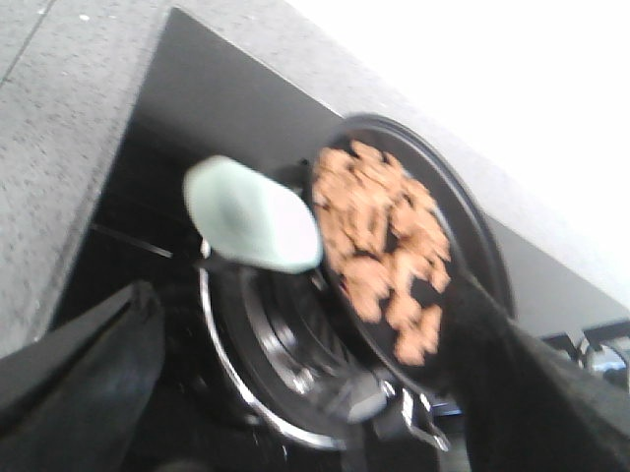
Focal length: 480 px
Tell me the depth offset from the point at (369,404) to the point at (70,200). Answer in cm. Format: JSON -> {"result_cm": -5.2}
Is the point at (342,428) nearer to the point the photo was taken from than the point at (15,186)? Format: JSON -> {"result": false}
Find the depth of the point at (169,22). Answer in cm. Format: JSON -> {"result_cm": 33.7}
